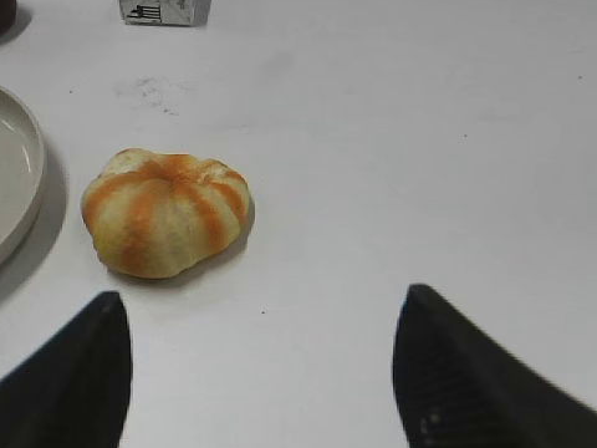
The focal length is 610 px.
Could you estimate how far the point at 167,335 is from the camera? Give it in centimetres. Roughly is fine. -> That's 37 centimetres.
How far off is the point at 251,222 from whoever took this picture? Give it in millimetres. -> Approximately 415 millimetres.
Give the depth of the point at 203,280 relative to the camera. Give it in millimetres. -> I'd say 389 millimetres.
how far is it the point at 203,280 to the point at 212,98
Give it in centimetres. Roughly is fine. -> Somewhere around 17 centimetres.
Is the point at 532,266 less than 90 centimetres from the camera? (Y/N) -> Y
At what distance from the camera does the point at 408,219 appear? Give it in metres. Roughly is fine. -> Close to 0.42 metres.
